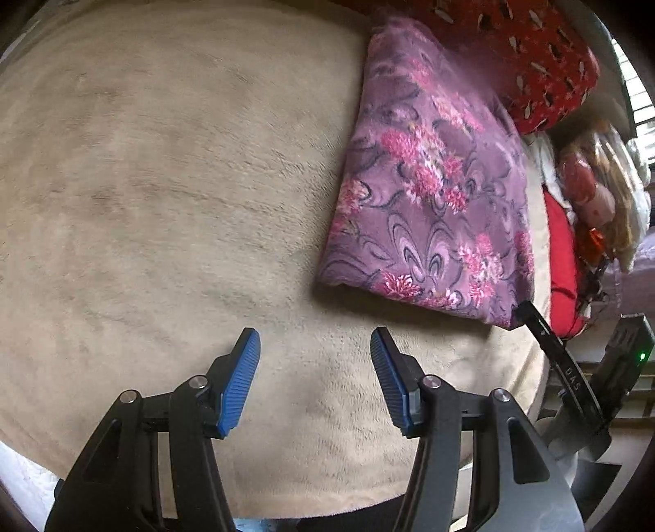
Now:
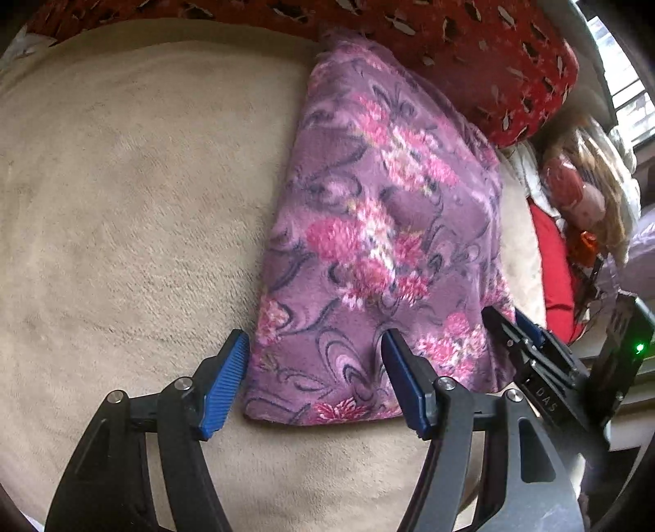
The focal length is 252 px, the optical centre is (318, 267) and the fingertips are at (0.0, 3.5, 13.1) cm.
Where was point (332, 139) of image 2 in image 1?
[394, 83]
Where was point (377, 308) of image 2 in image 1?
[431, 207]
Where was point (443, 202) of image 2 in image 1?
[476, 142]
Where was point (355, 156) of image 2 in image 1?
[412, 94]
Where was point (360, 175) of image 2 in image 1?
[417, 107]
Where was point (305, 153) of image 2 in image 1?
[375, 92]
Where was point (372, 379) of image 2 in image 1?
[424, 266]
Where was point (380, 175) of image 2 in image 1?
[431, 110]
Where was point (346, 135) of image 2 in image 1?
[405, 81]
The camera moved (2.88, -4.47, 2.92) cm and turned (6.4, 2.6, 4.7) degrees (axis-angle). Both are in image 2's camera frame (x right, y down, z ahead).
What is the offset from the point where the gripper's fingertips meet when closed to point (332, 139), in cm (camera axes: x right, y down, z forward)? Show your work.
Match in image 1: (394, 83)
Lens distortion: too large to triangulate
Depth by eye ≈ 11.8 cm
Right of the camera ≈ 0.7 cm
Down from the camera ≈ -6.6 cm
From the fingertips = (right, down, depth) - fingertips = (0.7, -6.6, 11.8) - (0.0, 3.5, 13.1) = (0.7, -10.1, -1.3) cm
Between the fingers? no
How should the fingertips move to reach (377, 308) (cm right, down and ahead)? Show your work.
Match in image 1: (431, 207)
Lens distortion: too large to triangulate
Depth by eye ≈ 11.9 cm
Right of the camera = (x - centre x) · depth / focal length = (377 - 318) · 11.9 / 252 = 2.8 cm
Down from the camera = (y - centre y) · depth / focal length = (308 - 267) · 11.9 / 252 = 1.9 cm
From the fingertips = (right, down, depth) - fingertips = (2.8, 1.9, 11.9) - (0.0, 3.5, 13.1) = (2.8, -1.6, -1.2) cm
Between the fingers? maybe
